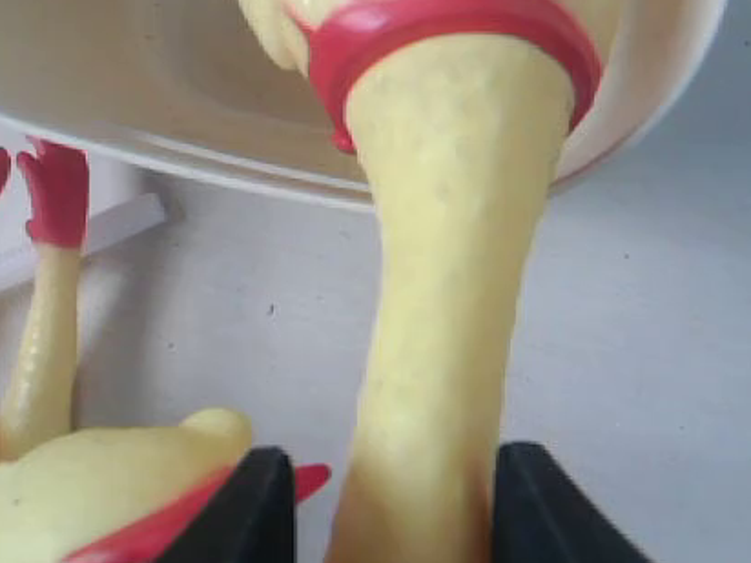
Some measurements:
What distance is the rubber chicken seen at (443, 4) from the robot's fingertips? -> roughly 6.8 centimeters
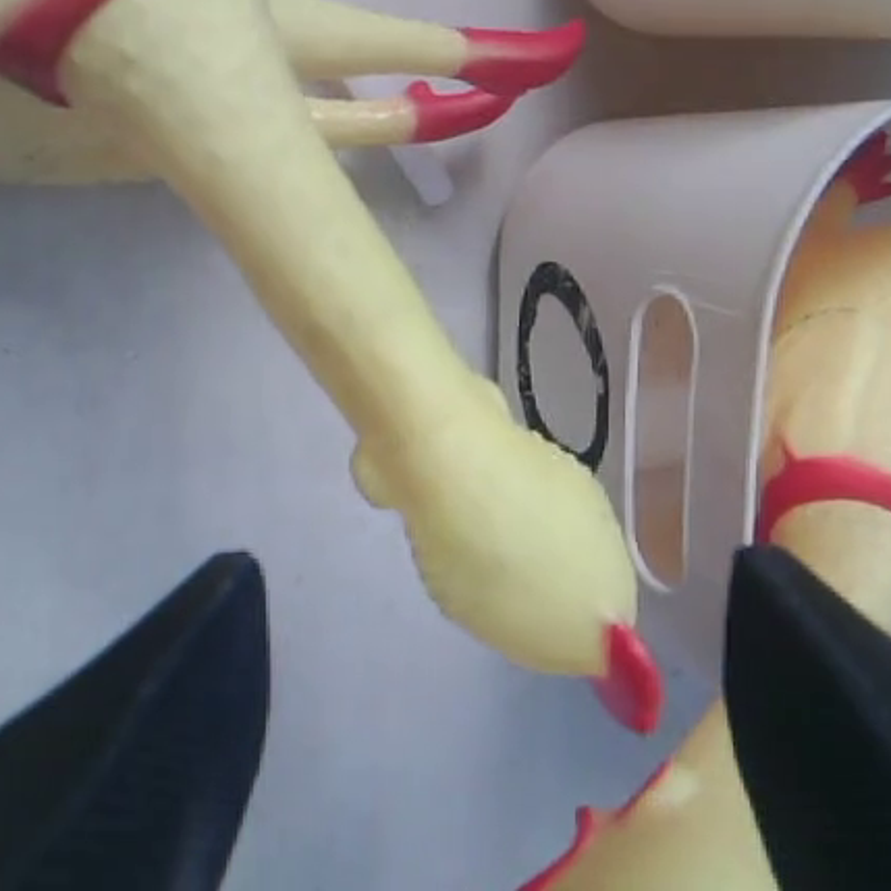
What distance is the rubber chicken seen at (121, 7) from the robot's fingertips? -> roughly 10.9 centimeters
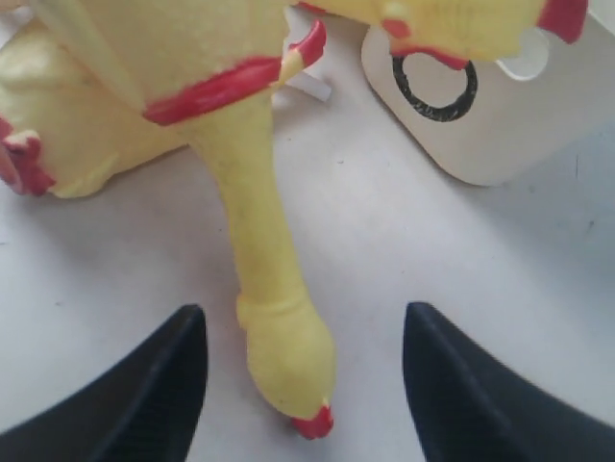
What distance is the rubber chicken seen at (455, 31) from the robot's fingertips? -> roughly 13.3 centimeters
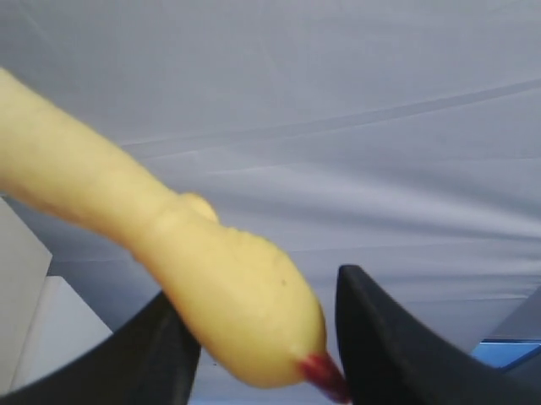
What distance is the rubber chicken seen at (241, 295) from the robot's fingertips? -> roughly 3.4 centimeters
